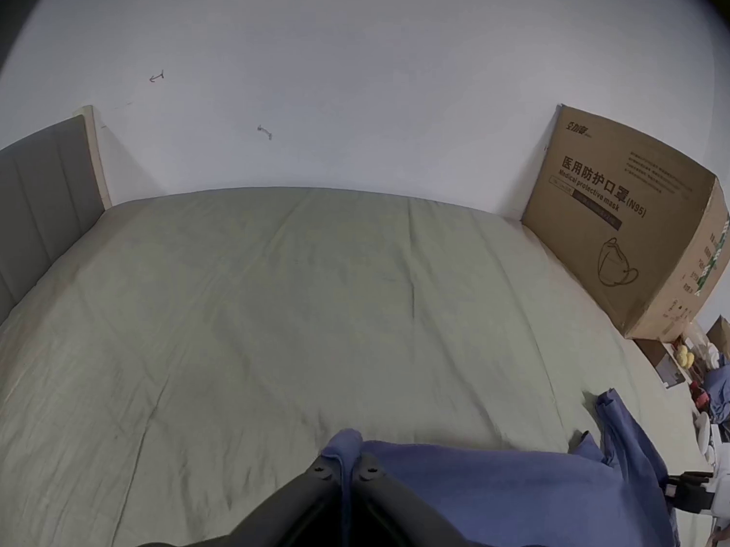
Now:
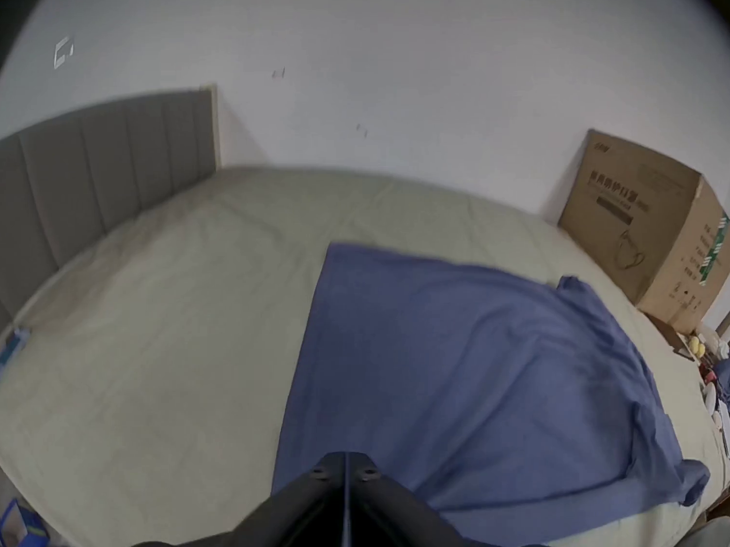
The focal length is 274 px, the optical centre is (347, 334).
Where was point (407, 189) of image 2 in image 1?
[323, 210]
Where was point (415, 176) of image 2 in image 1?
[339, 183]
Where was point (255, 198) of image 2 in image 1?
[116, 271]
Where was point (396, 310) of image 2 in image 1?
hidden
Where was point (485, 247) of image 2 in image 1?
[431, 311]
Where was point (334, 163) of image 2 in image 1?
[236, 180]
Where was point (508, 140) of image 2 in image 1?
[457, 126]
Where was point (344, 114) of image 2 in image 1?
[240, 116]
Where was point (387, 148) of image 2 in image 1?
[299, 152]
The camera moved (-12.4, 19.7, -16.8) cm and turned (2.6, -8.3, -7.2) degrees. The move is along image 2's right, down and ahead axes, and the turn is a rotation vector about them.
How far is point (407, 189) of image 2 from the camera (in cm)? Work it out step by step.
In image 1: (323, 210)
Lens distortion: too large to triangulate
Estimated depth ≈ 78.9 cm
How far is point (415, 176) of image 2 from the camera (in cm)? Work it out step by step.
In image 1: (339, 183)
Lens distortion: too large to triangulate
Estimated depth ≈ 93.8 cm
